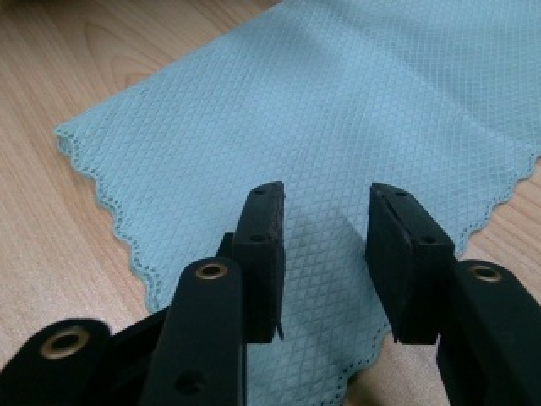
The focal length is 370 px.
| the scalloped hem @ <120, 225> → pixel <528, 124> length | 14.9 centimetres |
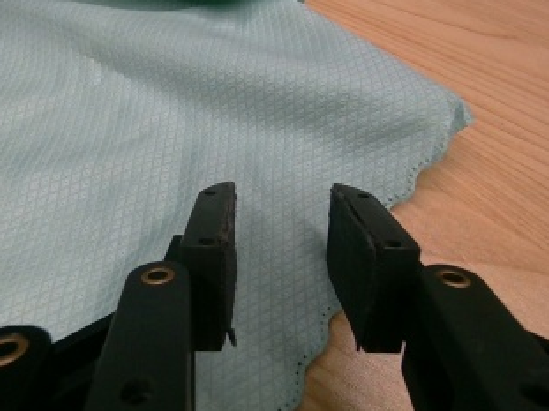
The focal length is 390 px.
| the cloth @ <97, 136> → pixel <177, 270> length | 7.0 centimetres |
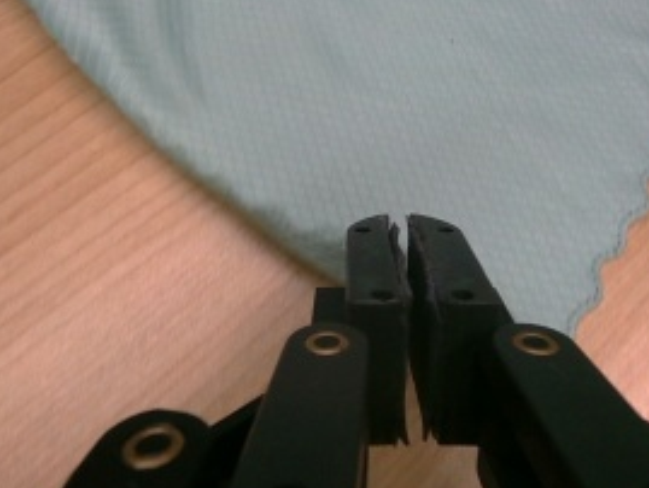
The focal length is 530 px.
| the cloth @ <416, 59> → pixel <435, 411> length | 10.4 centimetres |
